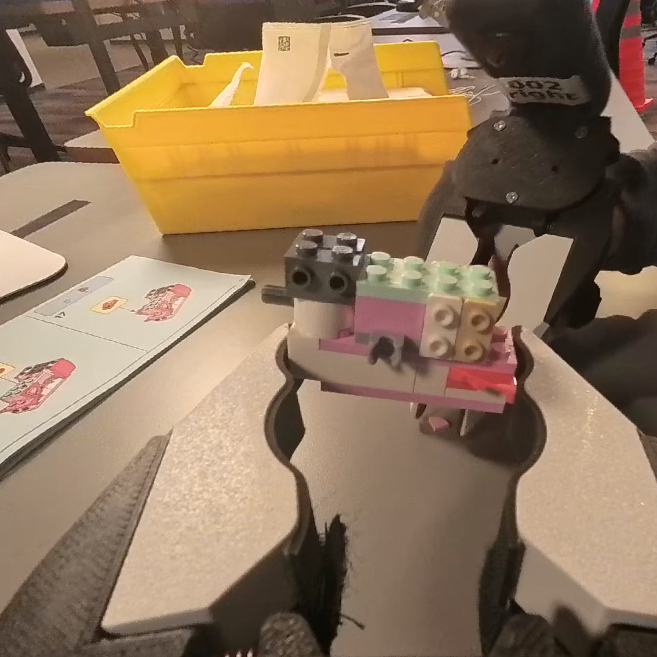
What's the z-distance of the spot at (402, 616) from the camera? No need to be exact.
15 centimetres.
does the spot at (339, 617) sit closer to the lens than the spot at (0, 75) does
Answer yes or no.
Yes.
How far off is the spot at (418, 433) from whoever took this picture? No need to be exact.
22 centimetres.
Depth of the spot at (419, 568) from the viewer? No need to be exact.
17 centimetres.
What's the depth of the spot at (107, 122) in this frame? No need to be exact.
42 centimetres.
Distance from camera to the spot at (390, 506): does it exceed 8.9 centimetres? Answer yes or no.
Yes.
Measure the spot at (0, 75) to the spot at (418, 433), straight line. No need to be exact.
263 centimetres.
